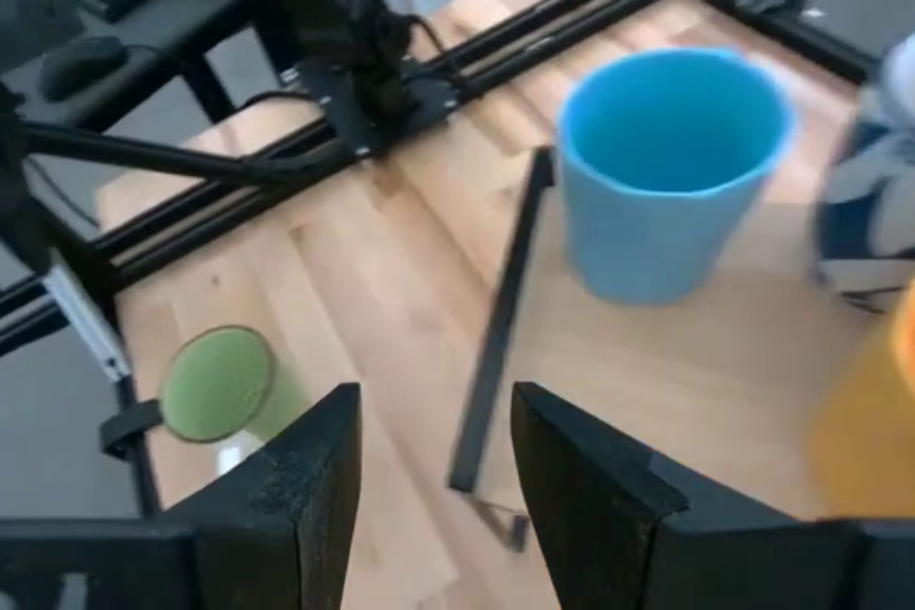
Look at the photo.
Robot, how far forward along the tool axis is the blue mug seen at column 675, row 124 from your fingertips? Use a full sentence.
In the gripper's forward direction, the gap from the tips to the blue mug seen at column 675, row 124 measures 18.4 centimetres.
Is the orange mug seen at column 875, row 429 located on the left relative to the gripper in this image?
No
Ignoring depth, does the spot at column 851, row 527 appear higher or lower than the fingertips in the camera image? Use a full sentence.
In the camera image, the spot at column 851, row 527 appears lower than the fingertips.
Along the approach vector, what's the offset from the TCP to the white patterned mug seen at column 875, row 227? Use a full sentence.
The axial distance from the jaws to the white patterned mug seen at column 875, row 227 is 12.2 centimetres.
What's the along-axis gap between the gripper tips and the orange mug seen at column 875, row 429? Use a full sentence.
The axial distance from the jaws to the orange mug seen at column 875, row 429 is 5.9 centimetres.
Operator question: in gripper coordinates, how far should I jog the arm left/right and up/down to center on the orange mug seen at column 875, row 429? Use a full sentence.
Aligning the claw with the orange mug seen at column 875, row 429 in the tool frame takes 15.0 centimetres to the right and 4.5 centimetres down.
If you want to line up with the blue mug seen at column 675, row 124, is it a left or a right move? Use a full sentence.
The blue mug seen at column 675, row 124 lies to the gripper's right.
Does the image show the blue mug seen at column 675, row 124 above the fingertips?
Yes.
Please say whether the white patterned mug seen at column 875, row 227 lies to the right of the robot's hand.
Yes
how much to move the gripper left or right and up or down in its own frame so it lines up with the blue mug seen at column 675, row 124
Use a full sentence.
Aligning the claw with the blue mug seen at column 675, row 124 in the tool frame takes 12.7 centimetres to the right and 4.6 centimetres up.
